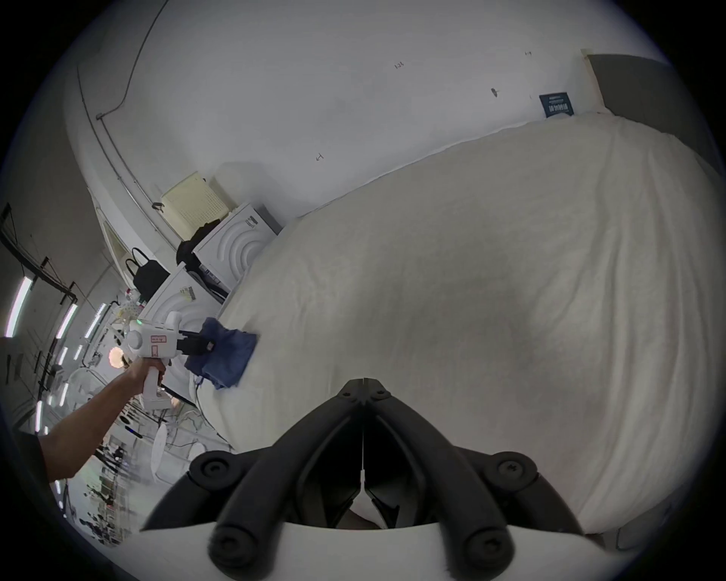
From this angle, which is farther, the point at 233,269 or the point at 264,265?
the point at 233,269

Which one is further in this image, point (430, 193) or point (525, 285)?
point (430, 193)

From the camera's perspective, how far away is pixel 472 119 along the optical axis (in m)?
0.694

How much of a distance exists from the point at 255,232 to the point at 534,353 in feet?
5.004

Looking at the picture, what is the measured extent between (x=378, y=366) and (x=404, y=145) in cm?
105.9

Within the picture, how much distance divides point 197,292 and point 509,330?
1287 millimetres

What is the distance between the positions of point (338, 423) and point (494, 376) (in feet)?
0.570

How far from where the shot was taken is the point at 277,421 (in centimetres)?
28.3

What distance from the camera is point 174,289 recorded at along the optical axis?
0.831 metres

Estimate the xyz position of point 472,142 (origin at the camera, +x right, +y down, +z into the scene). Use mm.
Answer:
(445, -606, 666)

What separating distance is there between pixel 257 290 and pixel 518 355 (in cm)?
80.3

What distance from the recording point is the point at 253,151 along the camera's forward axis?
1.105m

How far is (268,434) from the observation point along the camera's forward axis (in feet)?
0.899

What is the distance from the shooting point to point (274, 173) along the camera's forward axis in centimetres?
121.5

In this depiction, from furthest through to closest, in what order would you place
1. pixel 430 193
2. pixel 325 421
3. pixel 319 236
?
pixel 319 236
pixel 430 193
pixel 325 421

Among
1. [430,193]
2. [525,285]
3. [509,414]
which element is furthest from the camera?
[430,193]

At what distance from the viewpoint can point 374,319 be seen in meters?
0.316

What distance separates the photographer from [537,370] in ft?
0.491

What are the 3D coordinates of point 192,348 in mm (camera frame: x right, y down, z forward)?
(-404, 137, 393)

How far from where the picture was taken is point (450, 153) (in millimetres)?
672

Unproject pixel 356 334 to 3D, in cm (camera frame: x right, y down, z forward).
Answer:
(-1.0, 6.5, 31.8)

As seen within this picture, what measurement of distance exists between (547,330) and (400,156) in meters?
1.074

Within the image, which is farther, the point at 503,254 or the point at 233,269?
the point at 233,269
